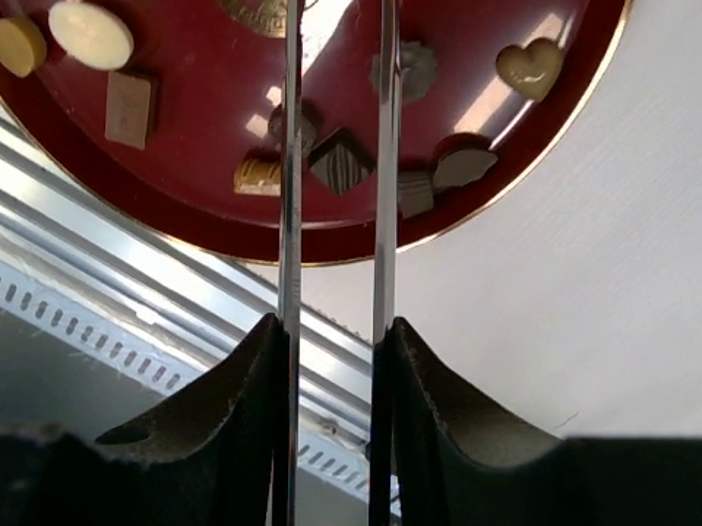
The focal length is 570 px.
**Pixel (x=582, y=10) closer than pixel (x=325, y=360)?**
Yes

**Pixel (x=120, y=89) closer than pixel (x=138, y=307)?**
Yes

**Pixel (x=284, y=65) closer than pixel (x=323, y=519)?**
Yes

**Guess how far pixel (x=550, y=304) is from the lens. Give it in mm.**
343

**Estimate the distance that separates pixel (x=120, y=89) and pixel (x=323, y=519). Give it in mm.**
368

